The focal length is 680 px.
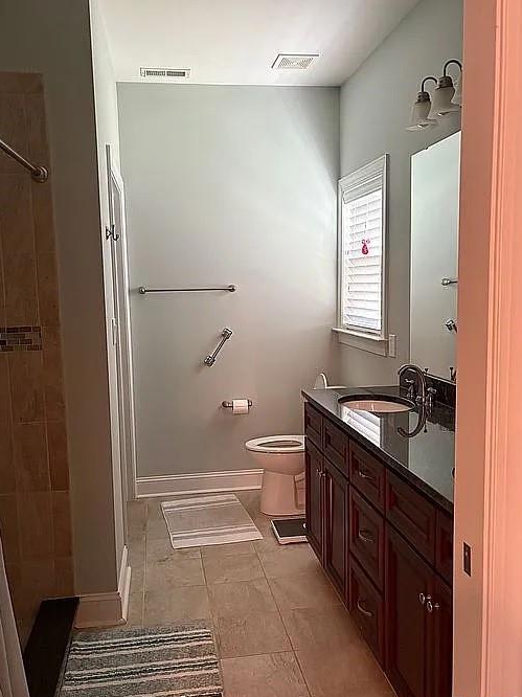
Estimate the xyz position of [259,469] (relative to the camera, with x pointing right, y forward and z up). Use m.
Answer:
(-0.01, 4.72, -0.84)

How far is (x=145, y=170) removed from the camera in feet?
14.4

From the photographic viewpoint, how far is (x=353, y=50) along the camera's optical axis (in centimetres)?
384

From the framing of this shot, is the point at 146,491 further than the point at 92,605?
Yes

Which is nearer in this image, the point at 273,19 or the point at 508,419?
the point at 508,419

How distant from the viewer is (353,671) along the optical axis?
255 centimetres

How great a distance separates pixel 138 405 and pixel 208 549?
1.21 m

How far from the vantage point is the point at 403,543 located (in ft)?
6.81

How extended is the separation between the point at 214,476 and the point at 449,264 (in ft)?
7.97

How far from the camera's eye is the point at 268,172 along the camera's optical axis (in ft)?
14.9

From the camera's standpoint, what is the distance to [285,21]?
11.1 feet

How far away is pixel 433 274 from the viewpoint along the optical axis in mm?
3115

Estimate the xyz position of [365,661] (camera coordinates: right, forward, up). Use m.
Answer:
(0.40, 2.61, -1.20)

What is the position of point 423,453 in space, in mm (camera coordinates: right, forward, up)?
(522, 2192, -339)

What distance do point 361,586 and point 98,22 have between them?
2698mm

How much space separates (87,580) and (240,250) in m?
2.41

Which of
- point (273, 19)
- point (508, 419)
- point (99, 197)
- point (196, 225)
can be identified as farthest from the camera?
point (196, 225)

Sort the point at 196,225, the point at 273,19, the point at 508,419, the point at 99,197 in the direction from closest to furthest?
the point at 508,419, the point at 99,197, the point at 273,19, the point at 196,225

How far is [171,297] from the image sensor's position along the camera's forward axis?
178 inches

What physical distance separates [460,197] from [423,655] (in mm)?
1341

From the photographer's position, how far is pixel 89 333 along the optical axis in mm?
2841

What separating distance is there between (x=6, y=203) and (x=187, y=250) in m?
1.84

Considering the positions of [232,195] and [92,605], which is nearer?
[92,605]
